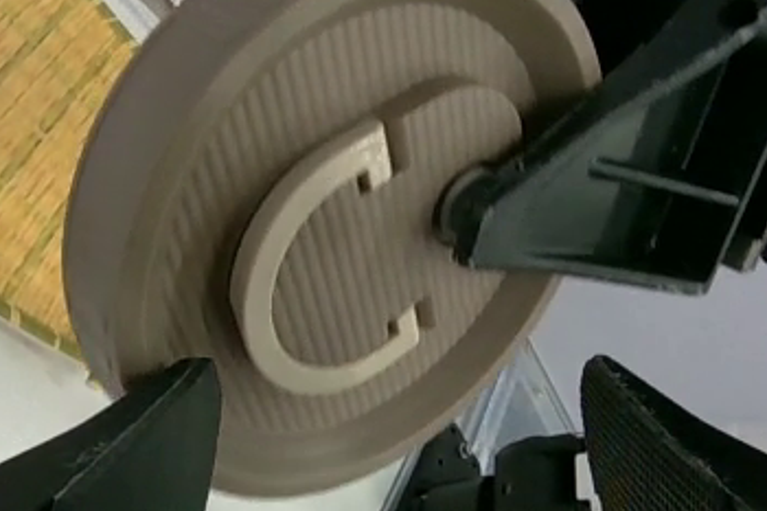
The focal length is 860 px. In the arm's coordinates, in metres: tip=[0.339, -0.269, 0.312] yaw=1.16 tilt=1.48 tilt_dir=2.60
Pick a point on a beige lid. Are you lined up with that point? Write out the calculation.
Beige lid: at (279, 143)
Where the gripper would land, going straight down: (264, 414)
Gap right in the picture ≈ -0.033 m
Gap up in the picture ≈ 0.029 m
Picture right, in the arm's axes = (cos(yaw), sin(yaw)) = (cos(1.16), sin(1.16)) = (0.399, 0.917)
Picture up, in the arm's axes = (-sin(yaw), cos(yaw)) = (-0.917, 0.399)
Move = gap right × picture right + gap up × picture up = -0.033 × (0.399, 0.917) + 0.029 × (-0.917, 0.399) = (-0.040, -0.019) m
New position = tip + move = (0.339, -0.269) + (-0.040, -0.019) = (0.299, -0.288) m
Distance to move = √((-0.040)² + (-0.019)²) = 0.044 m
Lined up (within 0.02 m)? 0.044 ≥ 0.02, so no
